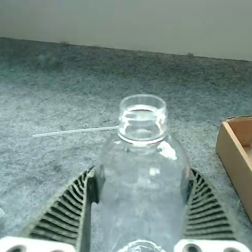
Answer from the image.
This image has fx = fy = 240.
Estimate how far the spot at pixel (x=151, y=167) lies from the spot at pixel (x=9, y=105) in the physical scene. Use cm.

30 cm.

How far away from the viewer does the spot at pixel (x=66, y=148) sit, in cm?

27 cm.

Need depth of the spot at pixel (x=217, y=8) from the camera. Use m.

0.37 m.

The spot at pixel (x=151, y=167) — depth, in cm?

10 cm.

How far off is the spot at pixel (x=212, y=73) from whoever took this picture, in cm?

38 cm.

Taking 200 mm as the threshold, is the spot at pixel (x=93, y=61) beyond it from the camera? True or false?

True.

